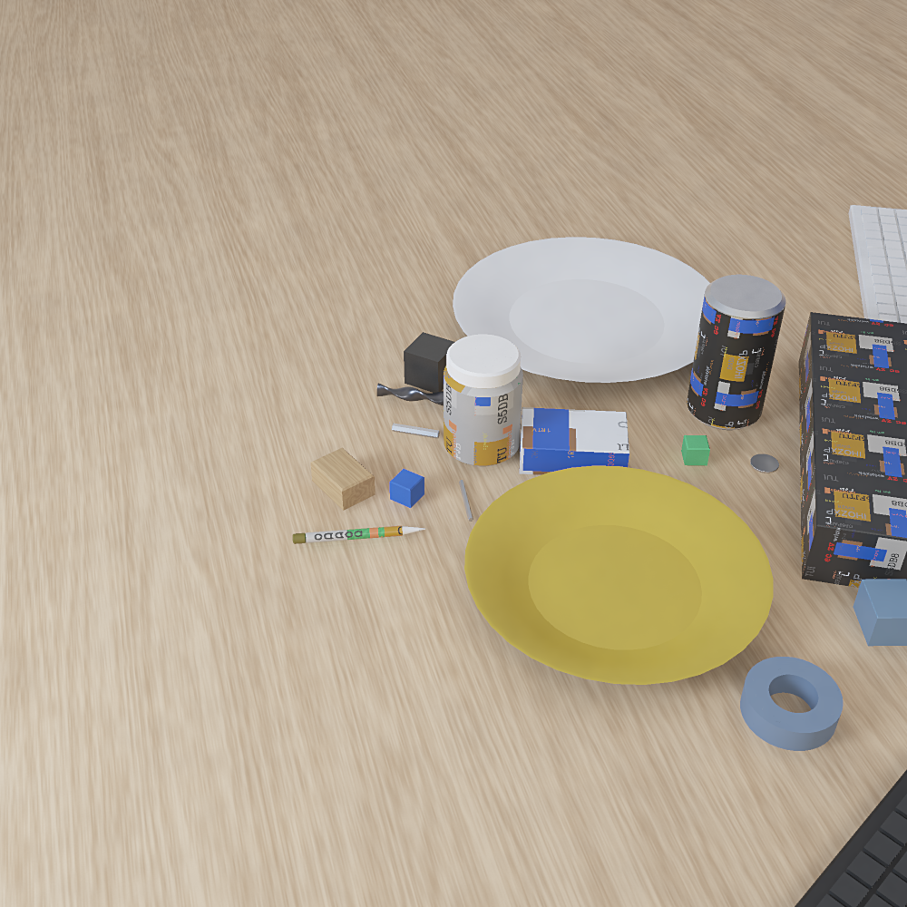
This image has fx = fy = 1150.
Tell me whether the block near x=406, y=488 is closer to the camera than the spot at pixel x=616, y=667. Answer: no
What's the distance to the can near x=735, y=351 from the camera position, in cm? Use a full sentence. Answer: Seen from the camera, the can near x=735, y=351 lies at a depth of 94.9 cm.
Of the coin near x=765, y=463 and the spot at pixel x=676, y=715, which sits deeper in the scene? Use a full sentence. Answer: Looking at the coin near x=765, y=463 and the spot at pixel x=676, y=715, the one further back is the coin near x=765, y=463.
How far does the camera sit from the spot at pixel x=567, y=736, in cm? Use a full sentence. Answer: Along the camera's viewing axis, the spot at pixel x=567, y=736 is 75.4 cm out.
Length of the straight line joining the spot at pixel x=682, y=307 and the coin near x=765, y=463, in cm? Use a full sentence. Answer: In the real scene, the spot at pixel x=682, y=307 and the coin near x=765, y=463 are separated by 23.3 cm, point to point.
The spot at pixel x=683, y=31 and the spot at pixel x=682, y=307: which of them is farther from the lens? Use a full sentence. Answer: Of the spot at pixel x=683, y=31 and the spot at pixel x=682, y=307, the one farther from the camera is the spot at pixel x=683, y=31.
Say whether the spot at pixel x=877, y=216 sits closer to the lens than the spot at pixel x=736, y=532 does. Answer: no
